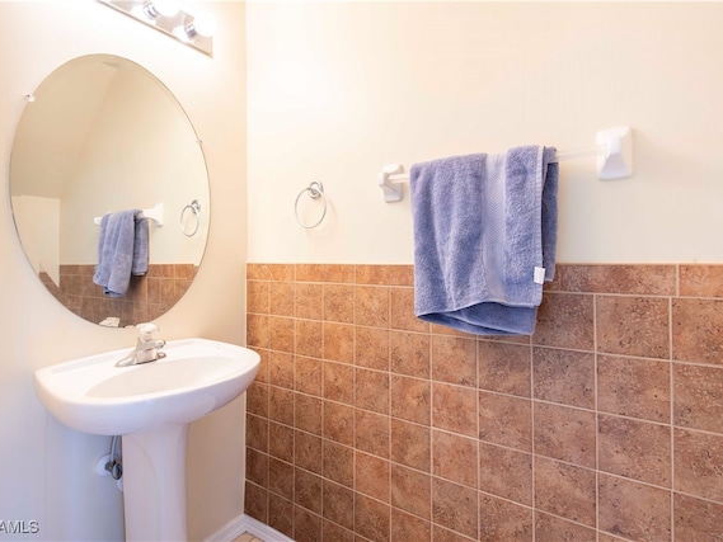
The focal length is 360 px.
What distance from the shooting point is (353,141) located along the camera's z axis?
4.16ft

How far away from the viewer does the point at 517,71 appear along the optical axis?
3.21 feet

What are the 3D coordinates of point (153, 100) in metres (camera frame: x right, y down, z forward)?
(-0.76, -0.62, 1.28)

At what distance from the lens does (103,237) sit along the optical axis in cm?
115

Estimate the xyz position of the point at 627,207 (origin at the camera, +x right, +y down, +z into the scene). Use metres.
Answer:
(0.63, -0.15, 0.85)

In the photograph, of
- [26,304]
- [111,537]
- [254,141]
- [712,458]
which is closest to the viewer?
[712,458]

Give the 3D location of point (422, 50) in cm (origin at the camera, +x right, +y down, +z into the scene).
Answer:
(19, -70, 113)

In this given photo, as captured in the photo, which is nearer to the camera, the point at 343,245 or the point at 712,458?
the point at 712,458

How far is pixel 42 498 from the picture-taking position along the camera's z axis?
40.0 inches

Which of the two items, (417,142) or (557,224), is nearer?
(557,224)

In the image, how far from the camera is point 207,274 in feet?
4.72

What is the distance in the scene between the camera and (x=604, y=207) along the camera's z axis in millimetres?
874

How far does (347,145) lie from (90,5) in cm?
91

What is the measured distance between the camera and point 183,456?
3.67ft

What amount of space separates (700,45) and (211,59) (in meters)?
1.57

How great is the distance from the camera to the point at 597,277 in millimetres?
875

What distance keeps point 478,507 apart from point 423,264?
71cm

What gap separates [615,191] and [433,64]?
64 cm

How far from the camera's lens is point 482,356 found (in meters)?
1.02

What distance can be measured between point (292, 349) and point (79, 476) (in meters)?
0.76

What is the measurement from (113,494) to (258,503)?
0.58 m

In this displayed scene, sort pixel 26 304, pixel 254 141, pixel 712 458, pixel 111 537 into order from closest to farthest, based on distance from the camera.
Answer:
1. pixel 712 458
2. pixel 26 304
3. pixel 111 537
4. pixel 254 141

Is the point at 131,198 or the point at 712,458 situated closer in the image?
the point at 712,458
